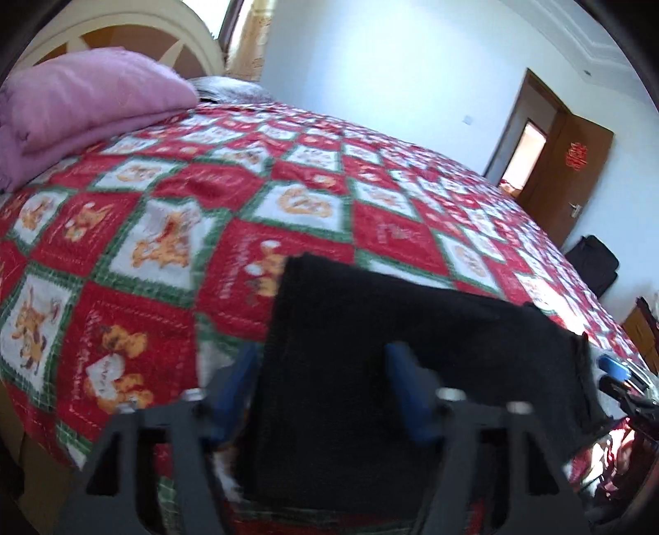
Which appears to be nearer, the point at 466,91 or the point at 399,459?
the point at 399,459

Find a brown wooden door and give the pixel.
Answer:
[569, 165]

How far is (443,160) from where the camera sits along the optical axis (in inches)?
44.80

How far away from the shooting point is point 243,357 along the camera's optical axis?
0.097m

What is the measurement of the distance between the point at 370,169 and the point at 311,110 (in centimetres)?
200.7

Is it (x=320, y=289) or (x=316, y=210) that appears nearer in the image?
(x=320, y=289)

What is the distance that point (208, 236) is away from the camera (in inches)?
6.29

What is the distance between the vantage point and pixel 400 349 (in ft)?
0.348

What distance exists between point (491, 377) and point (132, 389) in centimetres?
21.0

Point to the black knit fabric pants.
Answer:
[473, 350]

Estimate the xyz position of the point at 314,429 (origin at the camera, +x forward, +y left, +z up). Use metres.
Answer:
(0.091, 0.003, -0.061)

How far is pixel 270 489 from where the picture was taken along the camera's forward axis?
6.9 centimetres

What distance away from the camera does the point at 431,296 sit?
143mm

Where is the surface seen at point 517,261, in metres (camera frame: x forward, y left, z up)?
(0.350, -0.350, 0.036)

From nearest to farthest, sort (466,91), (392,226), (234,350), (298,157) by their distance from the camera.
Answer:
(234,350) < (392,226) < (298,157) < (466,91)

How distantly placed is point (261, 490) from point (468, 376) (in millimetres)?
126

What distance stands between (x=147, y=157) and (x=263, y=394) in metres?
0.310

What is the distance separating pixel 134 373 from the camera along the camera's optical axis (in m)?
0.098

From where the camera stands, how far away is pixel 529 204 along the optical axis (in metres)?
2.174
